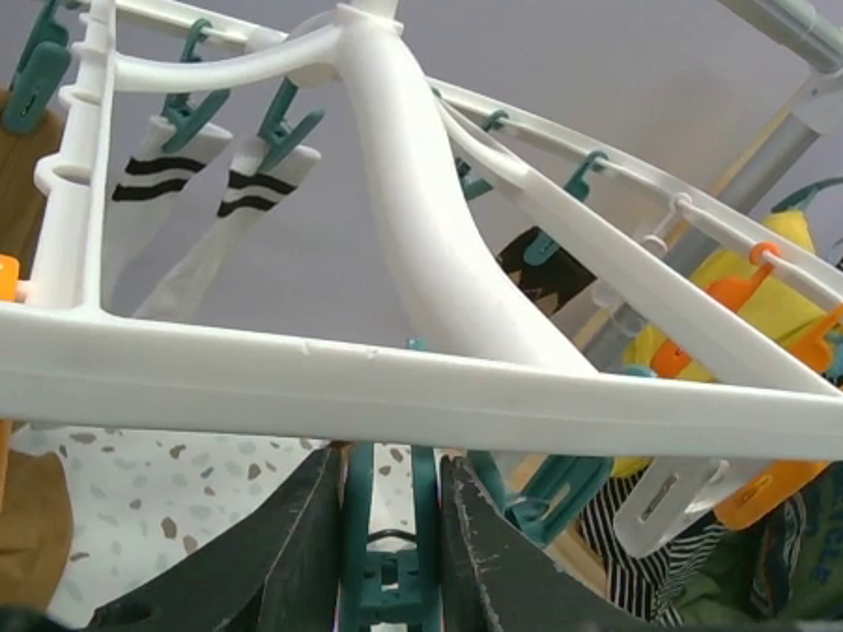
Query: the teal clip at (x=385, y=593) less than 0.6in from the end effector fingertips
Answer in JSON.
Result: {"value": false}
